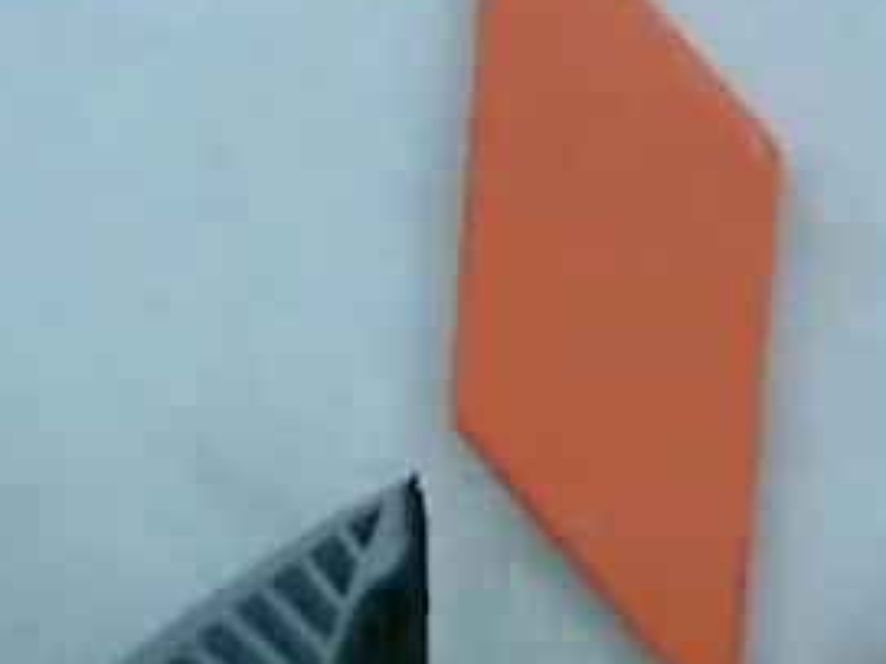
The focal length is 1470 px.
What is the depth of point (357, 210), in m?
0.131
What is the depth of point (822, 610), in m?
0.124
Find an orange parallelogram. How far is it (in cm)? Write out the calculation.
Location: (613, 276)
Edge pixels: (460, 279), (773, 299)
Apparent span = sqrt((773 - 460)^2 + (299 - 279)^2) = 314 px
Physical span ≈ 2.7 cm
Distance = focal length * physical span / apparent span = 1470 * 2.7 / 314 = 12.6 cm
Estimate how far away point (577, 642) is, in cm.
12.8
